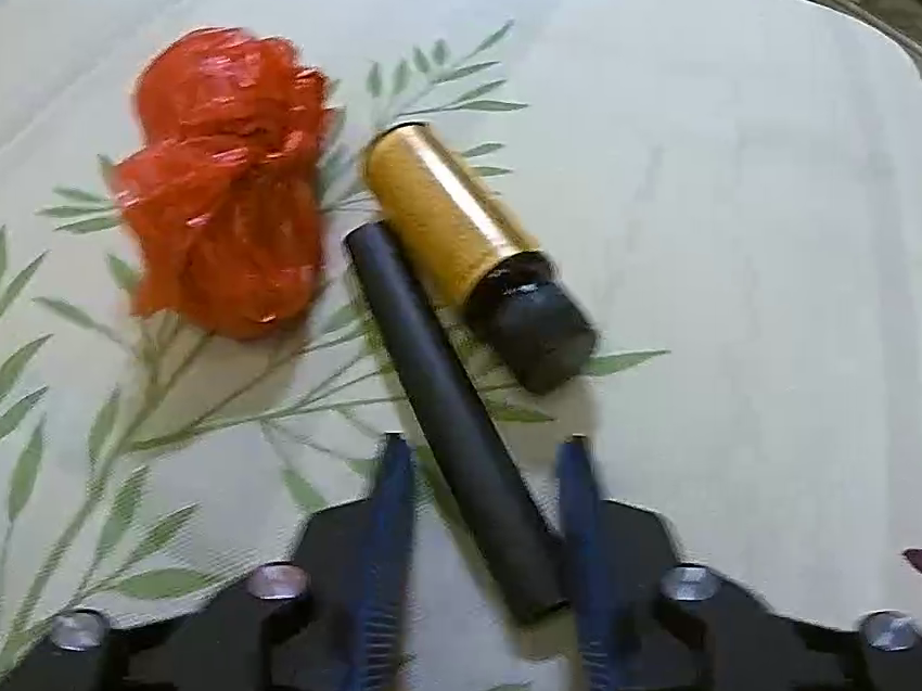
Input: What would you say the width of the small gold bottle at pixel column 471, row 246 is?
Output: My estimate is 22 mm.
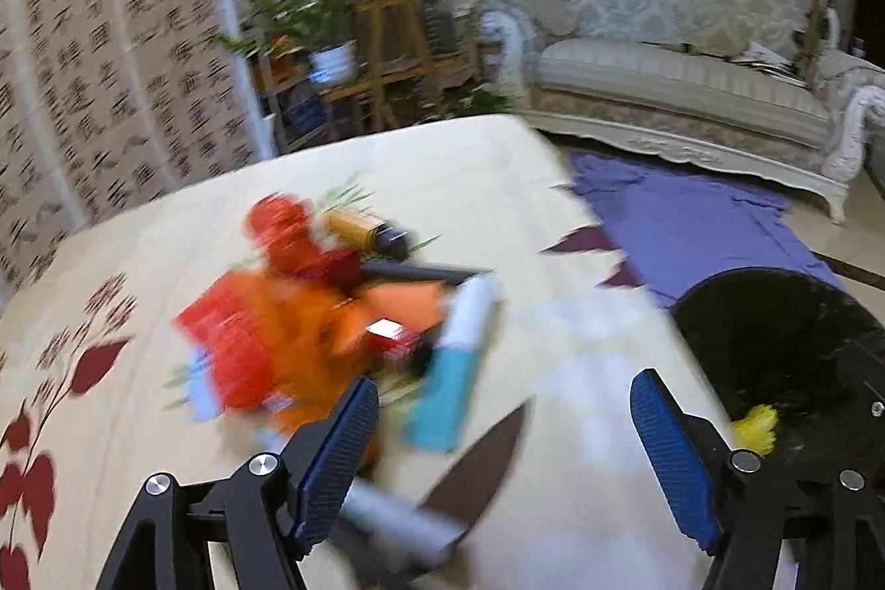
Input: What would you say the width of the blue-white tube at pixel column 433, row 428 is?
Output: My estimate is 21 mm.
